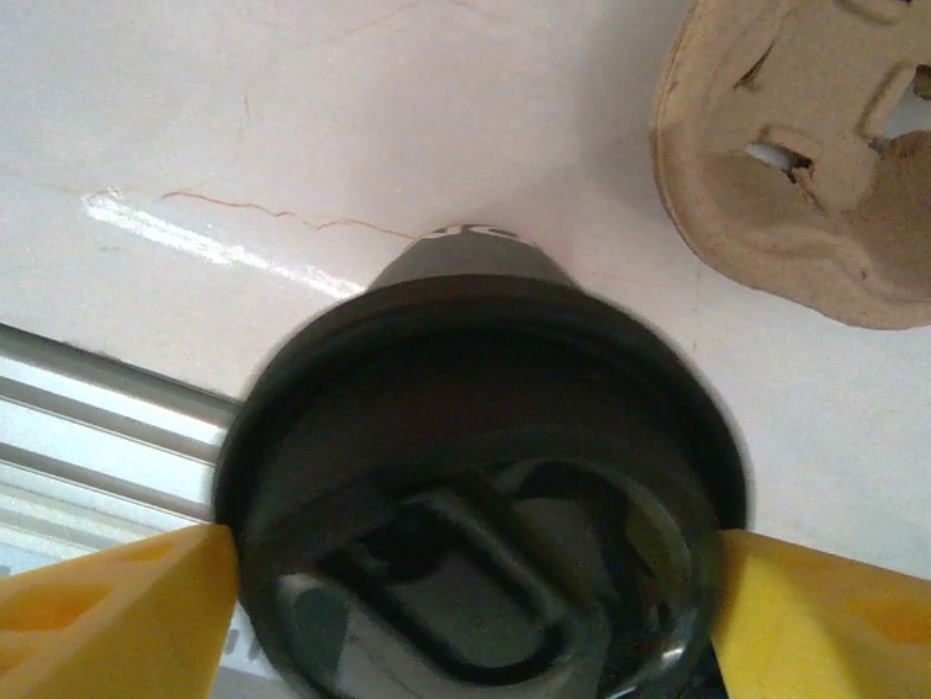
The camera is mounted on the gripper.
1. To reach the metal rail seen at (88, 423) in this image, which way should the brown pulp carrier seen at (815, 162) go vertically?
Down.
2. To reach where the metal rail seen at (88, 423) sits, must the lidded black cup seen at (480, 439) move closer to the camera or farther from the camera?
Farther.
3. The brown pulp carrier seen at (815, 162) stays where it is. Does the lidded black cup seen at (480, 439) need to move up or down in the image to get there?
Up.
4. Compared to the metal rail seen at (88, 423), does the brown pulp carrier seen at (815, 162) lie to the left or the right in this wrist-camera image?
Right.
